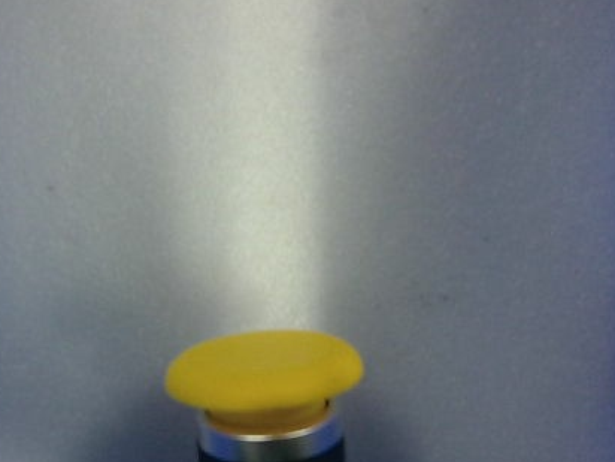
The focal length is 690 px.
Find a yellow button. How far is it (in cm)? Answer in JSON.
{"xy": [270, 380], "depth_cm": 14.7}
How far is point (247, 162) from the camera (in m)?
0.16
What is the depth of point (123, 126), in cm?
16.1
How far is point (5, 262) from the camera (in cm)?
16.3
